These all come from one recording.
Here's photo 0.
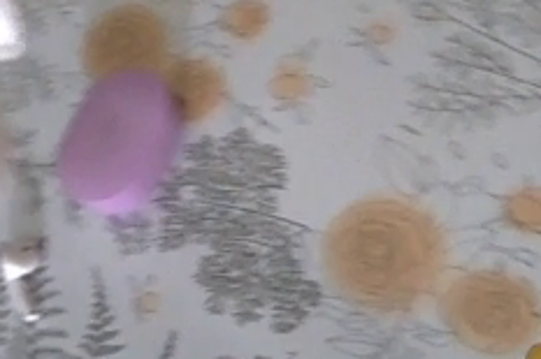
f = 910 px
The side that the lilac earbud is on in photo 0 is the left.
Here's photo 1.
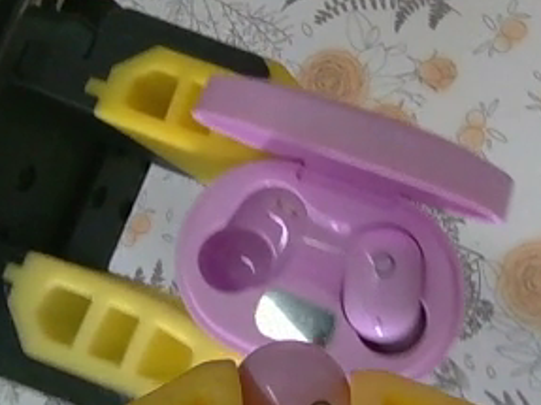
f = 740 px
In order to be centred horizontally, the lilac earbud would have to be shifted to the left.
